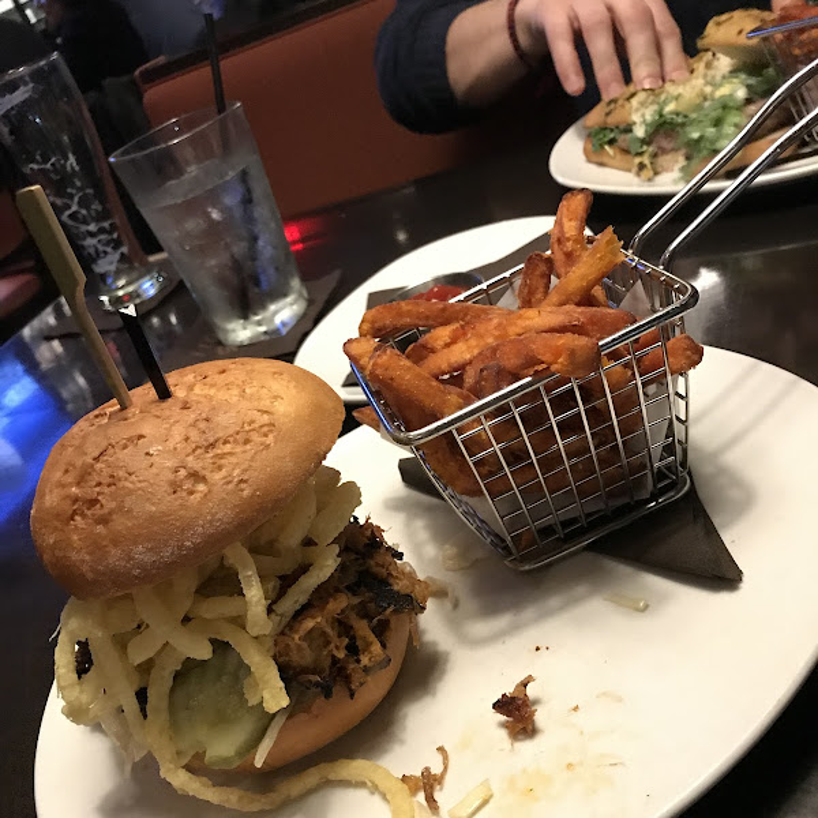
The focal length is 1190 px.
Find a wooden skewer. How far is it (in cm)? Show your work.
Location: (68, 280)
Edge pixels: (27, 187), (126, 408)
Apparent span = sqrt((126 - 27)^2 + (408 - 187)^2) = 242 px
True span ≈ 7.4 cm
Distance = focal length * true span / apparent span = 1190 * 7.4 / 242 = 36.4 cm
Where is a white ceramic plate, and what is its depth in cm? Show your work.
Location: (406, 276)
Edge pixels: (300, 366), (551, 216)
Apparent span = sqrt((551 - 300)^2 + (366 - 216)^2) = 292 px
True span ≈ 15.2 cm
Distance = focal length * true span / apparent span = 1190 * 15.2 / 292 = 61.9 cm
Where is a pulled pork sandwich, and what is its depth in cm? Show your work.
Location: (224, 580)
Edge pixels: (171, 375), (289, 796)
Apparent span = sqrt((289 - 171)^2 + (796 - 375)^2) = 437 px
True span ≈ 13.7 cm
Distance = focal length * true span / apparent span = 1190 * 13.7 / 437 = 37.3 cm
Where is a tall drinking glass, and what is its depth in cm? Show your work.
Location: (217, 220)
Edge pixels: (171, 122), (274, 334)
Apparent span = sqrt((274 - 171)^2 + (334 - 122)^2) = 236 px
True span ≈ 12.4 cm
Distance = focal length * true span / apparent span = 1190 * 12.4 / 236 = 62.5 cm
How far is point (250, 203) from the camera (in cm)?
63.1
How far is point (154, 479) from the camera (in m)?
0.367
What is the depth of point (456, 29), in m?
0.824
